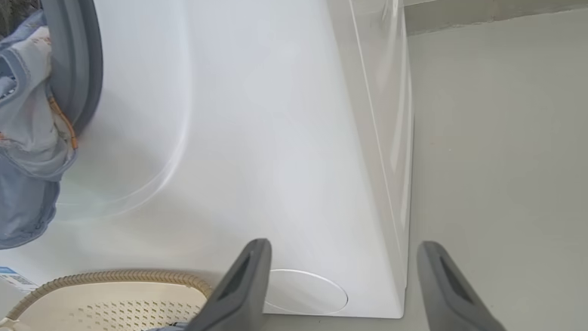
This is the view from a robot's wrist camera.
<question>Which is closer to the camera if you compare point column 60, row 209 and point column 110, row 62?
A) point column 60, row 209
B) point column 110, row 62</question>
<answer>B</answer>
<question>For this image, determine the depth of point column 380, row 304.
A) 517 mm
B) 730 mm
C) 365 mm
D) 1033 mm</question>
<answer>C</answer>
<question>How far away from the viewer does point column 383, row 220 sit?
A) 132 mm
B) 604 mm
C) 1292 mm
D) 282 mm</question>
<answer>D</answer>
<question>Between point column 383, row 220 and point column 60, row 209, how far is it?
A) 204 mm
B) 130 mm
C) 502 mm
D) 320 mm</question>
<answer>D</answer>
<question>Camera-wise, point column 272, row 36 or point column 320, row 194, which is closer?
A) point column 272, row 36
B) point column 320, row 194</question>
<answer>A</answer>
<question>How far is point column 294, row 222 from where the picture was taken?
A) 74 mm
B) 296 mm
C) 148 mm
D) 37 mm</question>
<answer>B</answer>
